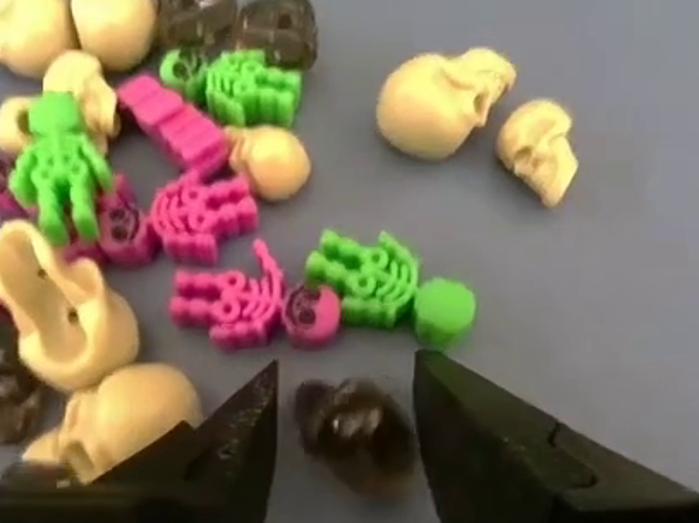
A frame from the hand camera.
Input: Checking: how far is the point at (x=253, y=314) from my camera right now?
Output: 0.107 metres
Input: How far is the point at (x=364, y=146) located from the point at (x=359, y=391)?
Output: 0.063 metres
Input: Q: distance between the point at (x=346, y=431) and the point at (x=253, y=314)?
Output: 0.028 metres
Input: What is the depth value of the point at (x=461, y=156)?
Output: 0.139 metres
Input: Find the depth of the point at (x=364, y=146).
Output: 0.138 metres
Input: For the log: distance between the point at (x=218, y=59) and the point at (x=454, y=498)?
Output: 0.115 metres
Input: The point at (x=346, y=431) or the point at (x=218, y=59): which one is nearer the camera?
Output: the point at (x=346, y=431)
